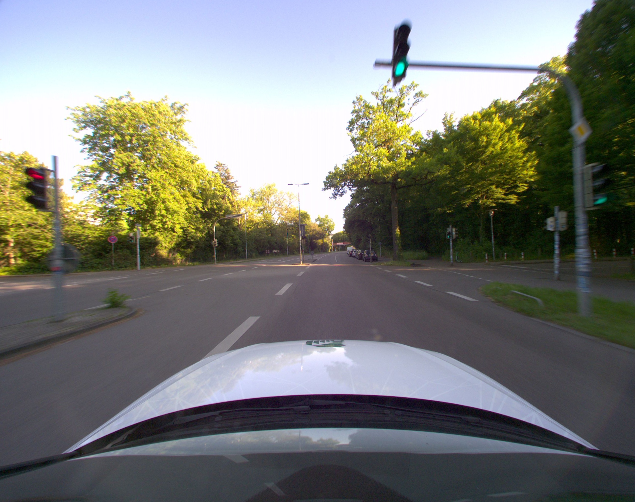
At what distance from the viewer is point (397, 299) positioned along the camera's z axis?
731cm

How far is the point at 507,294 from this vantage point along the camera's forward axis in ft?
23.7

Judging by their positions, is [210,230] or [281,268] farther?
[210,230]

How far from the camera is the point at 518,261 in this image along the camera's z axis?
18.8 metres

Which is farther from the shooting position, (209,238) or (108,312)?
(209,238)

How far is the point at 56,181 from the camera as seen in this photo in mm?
5087

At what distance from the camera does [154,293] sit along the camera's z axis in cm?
923

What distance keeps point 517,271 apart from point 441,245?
23.8 m

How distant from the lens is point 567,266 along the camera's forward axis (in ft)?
50.3

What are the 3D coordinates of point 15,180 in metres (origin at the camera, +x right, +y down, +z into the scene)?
(-26.74, -5.98, 20.73)

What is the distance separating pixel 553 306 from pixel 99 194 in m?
31.3

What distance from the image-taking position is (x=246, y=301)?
7286mm

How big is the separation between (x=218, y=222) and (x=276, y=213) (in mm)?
29917

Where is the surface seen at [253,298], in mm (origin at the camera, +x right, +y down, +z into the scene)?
(-2236, 1576, 7781)

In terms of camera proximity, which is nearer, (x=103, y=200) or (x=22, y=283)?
(x=22, y=283)

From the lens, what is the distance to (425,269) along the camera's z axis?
16219mm

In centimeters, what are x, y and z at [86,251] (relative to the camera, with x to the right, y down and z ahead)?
(-1973, 18, 1992)

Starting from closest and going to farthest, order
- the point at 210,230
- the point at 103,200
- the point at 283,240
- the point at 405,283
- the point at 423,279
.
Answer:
the point at 405,283 < the point at 423,279 < the point at 103,200 < the point at 210,230 < the point at 283,240

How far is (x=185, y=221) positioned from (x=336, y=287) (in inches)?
867

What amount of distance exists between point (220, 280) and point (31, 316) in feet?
22.3

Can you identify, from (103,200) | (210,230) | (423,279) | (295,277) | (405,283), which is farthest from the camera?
(210,230)

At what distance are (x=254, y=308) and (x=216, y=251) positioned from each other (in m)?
31.9

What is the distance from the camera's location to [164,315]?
5854 mm
